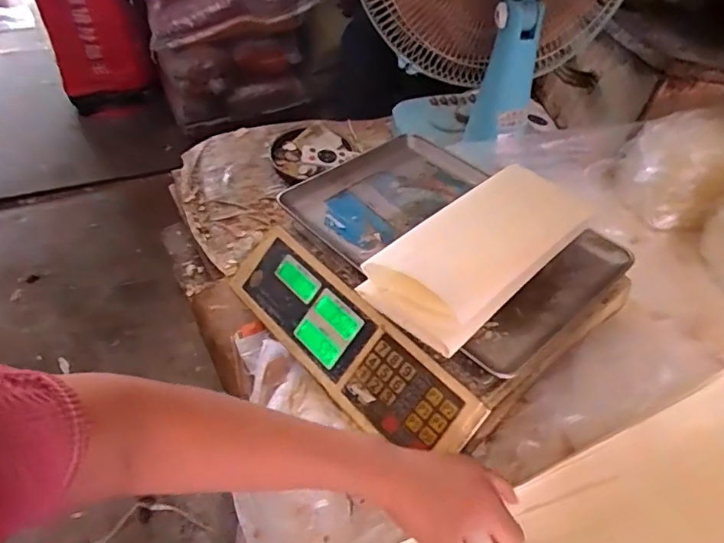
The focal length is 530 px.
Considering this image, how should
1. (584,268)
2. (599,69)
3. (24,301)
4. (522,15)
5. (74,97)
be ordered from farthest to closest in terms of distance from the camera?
1. (74,97)
2. (24,301)
3. (599,69)
4. (522,15)
5. (584,268)

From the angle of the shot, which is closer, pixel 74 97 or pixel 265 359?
pixel 265 359

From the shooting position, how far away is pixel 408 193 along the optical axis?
2.100ft

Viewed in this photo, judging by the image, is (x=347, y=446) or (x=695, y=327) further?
(x=695, y=327)

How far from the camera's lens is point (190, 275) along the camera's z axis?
0.763 meters

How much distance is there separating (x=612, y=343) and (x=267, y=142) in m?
0.615

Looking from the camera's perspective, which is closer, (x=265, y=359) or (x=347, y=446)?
(x=347, y=446)

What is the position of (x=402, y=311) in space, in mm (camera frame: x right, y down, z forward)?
(37, 36, 474)

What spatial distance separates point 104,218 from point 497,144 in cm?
113.2

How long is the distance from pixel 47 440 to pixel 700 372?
0.594m

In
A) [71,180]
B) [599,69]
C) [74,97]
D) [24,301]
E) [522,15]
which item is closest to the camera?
[522,15]

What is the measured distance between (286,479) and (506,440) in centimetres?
24.5

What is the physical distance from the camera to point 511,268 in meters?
0.476

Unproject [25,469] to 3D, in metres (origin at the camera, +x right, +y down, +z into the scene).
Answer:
(-0.171, 0.100, 0.269)

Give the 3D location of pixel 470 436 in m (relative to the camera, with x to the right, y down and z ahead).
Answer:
(0.095, 0.145, 0.467)

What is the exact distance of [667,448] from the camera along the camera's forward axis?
0.502 metres

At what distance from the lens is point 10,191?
4.700 ft

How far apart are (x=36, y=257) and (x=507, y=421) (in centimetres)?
128.7

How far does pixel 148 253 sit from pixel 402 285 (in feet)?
3.329

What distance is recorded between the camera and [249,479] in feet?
1.237

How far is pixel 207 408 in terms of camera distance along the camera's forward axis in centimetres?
37.3

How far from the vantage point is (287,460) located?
37.7 centimetres

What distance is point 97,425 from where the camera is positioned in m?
0.331
